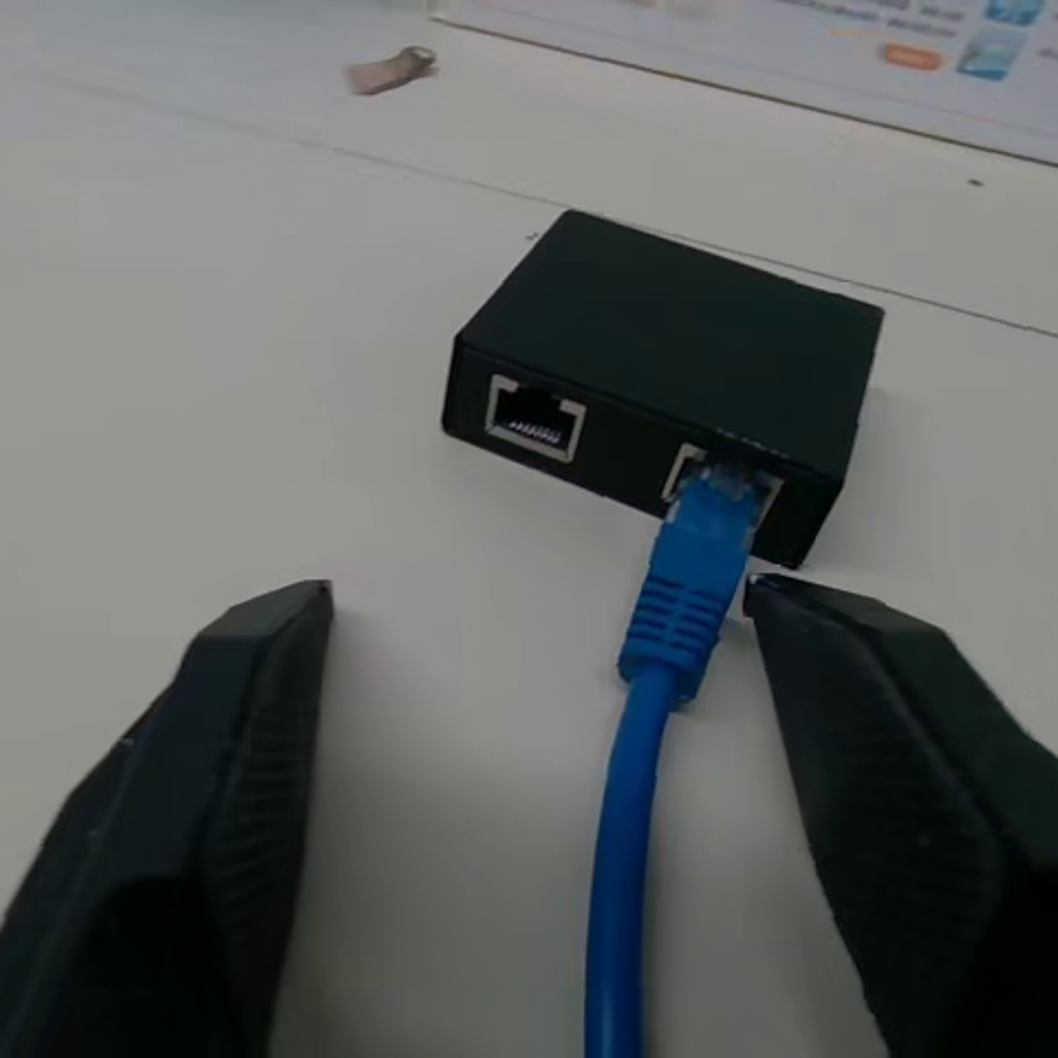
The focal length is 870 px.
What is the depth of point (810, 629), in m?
0.087
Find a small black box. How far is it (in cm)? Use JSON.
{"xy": [631, 358], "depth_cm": 11.9}
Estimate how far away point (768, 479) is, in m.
0.110
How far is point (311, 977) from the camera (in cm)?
8.0
